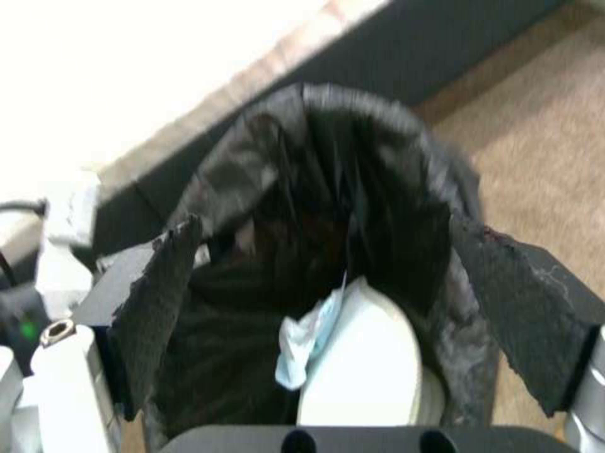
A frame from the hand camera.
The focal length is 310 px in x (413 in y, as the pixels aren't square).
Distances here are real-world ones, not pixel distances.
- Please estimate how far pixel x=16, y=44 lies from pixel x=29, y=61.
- 0.7 inches
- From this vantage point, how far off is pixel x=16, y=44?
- 14.9 inches
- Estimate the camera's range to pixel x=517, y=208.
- 23.0 inches
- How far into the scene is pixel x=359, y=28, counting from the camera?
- 19.4 inches
